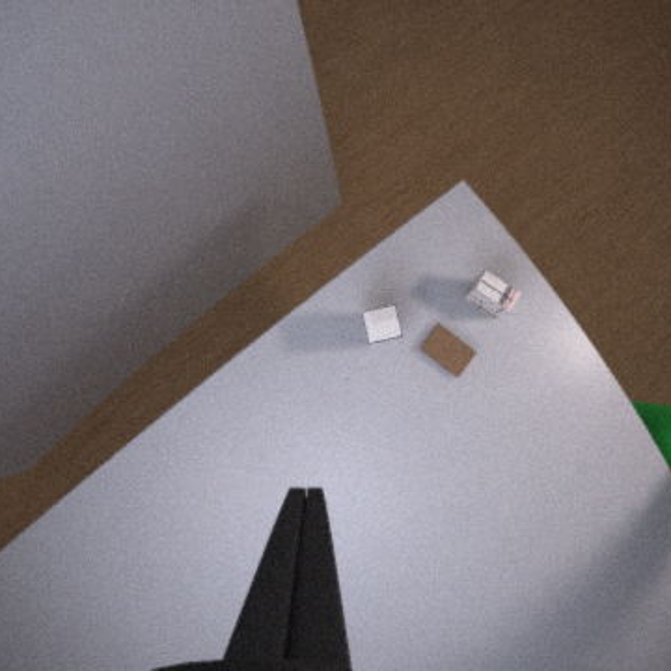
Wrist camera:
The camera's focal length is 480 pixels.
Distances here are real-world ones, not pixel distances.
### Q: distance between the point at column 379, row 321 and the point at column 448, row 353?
0.11 meters

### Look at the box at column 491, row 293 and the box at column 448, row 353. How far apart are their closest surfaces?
0.04 meters

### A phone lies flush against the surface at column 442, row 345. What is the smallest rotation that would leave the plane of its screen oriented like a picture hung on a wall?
90°

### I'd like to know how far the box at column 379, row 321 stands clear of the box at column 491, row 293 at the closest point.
0.09 meters

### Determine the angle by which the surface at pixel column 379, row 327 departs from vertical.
90°

